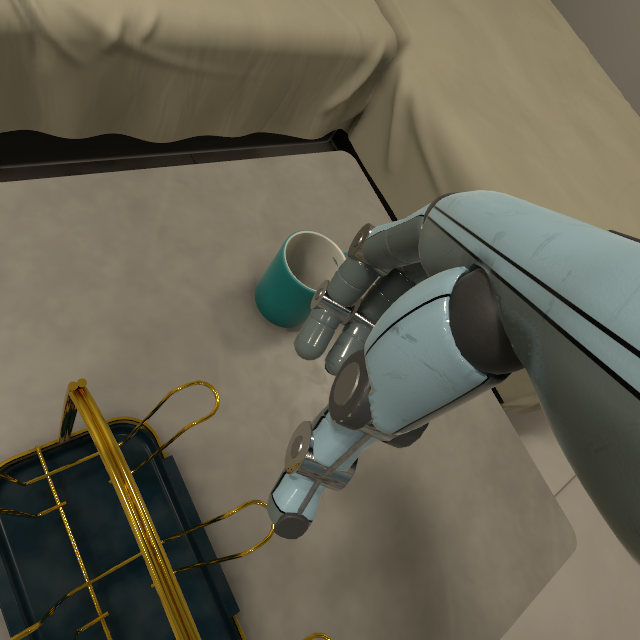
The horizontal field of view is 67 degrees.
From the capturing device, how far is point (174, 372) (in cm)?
49.3

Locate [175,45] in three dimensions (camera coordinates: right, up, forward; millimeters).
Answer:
(-241, 458, 805)

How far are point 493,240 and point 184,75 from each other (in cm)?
91.4

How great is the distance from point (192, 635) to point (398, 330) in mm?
202

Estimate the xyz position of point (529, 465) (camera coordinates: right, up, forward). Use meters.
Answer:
(0.288, -0.200, 0.663)

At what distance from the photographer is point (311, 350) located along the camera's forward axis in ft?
0.726

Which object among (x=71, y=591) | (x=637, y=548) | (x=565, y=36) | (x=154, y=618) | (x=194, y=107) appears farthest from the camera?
(x=565, y=36)

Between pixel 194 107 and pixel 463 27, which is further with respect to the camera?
pixel 463 27

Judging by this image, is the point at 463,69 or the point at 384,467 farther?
the point at 463,69

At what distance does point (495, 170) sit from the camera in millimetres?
1020

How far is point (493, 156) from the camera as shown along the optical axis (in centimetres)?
104.0

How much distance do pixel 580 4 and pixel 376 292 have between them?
245.7 cm

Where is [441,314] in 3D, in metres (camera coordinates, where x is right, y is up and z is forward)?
(0.027, 0.001, 0.107)

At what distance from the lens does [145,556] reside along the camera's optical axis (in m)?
0.235

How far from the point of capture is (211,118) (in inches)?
39.50

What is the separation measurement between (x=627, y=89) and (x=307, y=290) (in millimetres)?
2149

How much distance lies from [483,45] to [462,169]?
49.5 centimetres

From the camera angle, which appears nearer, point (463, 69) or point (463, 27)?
point (463, 69)

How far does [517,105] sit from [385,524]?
1110 millimetres

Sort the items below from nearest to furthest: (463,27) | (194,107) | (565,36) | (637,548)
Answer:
1. (637,548)
2. (194,107)
3. (463,27)
4. (565,36)

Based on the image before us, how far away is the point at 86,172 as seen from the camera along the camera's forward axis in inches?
41.58

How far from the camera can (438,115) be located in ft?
3.432

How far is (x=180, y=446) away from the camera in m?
0.465
